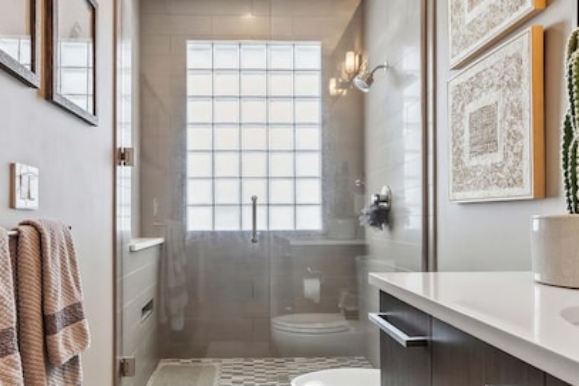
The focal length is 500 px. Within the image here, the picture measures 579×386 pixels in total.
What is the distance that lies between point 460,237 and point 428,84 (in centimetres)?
73

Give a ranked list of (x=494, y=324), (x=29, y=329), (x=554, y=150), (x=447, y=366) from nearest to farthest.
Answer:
(x=494, y=324) → (x=447, y=366) → (x=29, y=329) → (x=554, y=150)

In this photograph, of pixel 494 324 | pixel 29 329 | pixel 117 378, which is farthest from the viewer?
pixel 117 378

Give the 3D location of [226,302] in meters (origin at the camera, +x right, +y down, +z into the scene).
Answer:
(-0.38, 0.66, 2.94)

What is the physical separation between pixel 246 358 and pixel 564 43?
87.8 inches

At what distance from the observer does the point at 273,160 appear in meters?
2.98

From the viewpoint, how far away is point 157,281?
2.81m

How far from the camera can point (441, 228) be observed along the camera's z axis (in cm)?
218

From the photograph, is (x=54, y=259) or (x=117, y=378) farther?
(x=117, y=378)

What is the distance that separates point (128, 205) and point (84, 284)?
745 mm

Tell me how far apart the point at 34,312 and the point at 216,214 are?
1907 millimetres

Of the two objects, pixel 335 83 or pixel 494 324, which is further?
pixel 335 83

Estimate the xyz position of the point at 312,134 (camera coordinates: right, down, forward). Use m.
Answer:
(0.12, -0.34, 2.93)

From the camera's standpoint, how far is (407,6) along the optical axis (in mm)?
2517

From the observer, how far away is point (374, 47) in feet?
9.41

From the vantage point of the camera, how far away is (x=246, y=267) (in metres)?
2.95

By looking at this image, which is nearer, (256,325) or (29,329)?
(29,329)

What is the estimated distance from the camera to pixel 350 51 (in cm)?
297

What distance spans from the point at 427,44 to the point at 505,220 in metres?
1.03

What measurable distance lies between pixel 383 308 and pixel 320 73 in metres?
2.00

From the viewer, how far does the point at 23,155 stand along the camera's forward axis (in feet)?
3.96

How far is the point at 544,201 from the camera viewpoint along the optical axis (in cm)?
143

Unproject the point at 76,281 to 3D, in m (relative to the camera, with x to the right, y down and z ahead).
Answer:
(-0.56, 0.23, 1.25)
